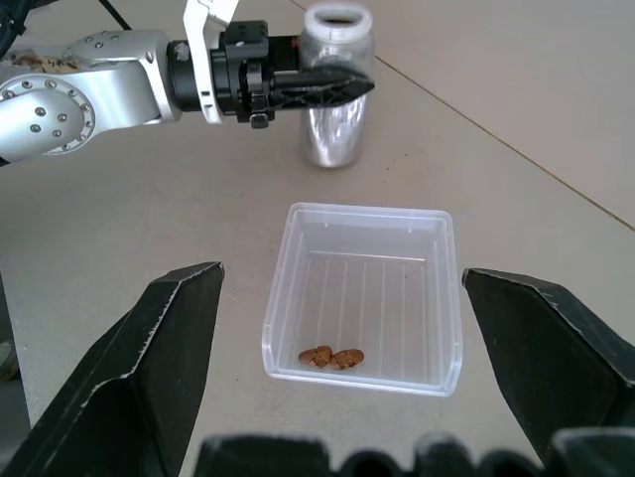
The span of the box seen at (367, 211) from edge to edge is 4 inches.
